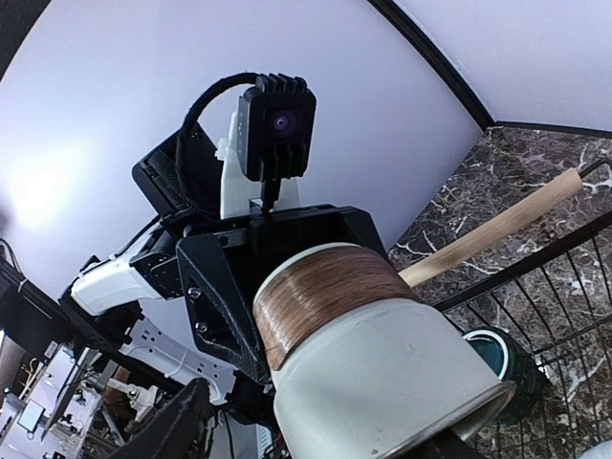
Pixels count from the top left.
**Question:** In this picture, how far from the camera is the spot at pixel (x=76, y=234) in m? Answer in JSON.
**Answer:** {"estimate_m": 0.61}

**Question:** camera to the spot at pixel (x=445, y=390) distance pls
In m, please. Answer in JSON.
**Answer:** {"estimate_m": 0.07}

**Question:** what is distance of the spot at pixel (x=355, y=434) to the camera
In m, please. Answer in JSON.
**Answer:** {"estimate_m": 0.07}

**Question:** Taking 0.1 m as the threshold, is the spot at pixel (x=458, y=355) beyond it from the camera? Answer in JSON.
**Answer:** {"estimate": false}

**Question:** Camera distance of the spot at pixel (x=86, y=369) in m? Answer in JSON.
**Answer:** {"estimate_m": 0.78}

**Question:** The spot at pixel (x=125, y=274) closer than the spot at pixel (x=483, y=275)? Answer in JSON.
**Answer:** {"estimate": true}

